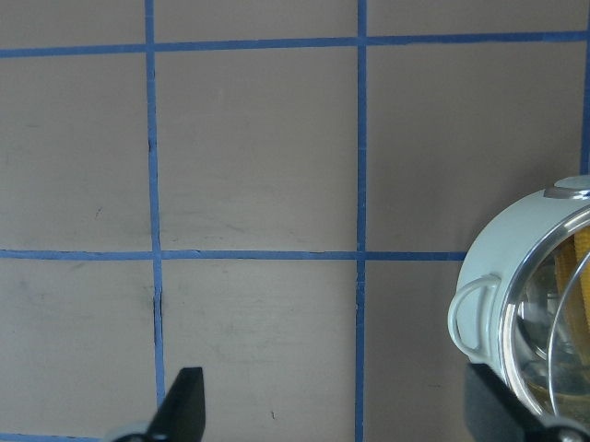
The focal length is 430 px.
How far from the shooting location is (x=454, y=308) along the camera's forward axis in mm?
362

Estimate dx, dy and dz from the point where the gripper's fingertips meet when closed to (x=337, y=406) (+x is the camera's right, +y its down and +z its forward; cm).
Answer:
(3.4, 16.3, 34.4)

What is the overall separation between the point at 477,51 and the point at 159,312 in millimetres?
470

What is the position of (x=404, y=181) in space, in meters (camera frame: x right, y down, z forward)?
(0.118, -0.043, 0.479)

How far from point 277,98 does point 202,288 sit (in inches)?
9.40

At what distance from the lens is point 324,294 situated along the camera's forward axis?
0.50 meters

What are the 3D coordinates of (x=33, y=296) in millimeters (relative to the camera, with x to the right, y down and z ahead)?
(-327, 94, 523)

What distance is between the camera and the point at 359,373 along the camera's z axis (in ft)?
1.64

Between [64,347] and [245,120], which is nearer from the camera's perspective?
[245,120]

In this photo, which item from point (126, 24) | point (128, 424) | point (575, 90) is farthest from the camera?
point (128, 424)

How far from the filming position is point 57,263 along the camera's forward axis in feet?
1.70

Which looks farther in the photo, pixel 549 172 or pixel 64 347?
pixel 64 347

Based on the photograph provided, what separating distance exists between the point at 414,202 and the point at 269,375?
0.27m

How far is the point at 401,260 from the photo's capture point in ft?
1.59

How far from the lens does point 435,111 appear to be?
471mm

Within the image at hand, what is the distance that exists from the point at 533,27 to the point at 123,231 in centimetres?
51.4

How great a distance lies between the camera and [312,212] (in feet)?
1.61

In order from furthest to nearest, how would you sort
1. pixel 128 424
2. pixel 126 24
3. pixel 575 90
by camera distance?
pixel 128 424, pixel 126 24, pixel 575 90

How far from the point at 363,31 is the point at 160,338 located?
427mm

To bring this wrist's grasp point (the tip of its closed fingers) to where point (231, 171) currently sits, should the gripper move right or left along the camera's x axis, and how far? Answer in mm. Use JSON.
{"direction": "left", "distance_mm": 89}

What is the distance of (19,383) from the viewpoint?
0.53 metres

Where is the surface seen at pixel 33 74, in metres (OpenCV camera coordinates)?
(-0.313, -0.173, 0.501)

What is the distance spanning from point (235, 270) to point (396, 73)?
0.29 meters

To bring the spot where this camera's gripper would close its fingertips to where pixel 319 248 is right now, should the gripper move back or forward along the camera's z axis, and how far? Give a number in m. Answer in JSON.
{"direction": "forward", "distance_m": 0.332}

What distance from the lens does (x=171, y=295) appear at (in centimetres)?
51.0

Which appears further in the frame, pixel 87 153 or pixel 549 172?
pixel 87 153

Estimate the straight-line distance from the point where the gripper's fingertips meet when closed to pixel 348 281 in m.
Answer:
0.34
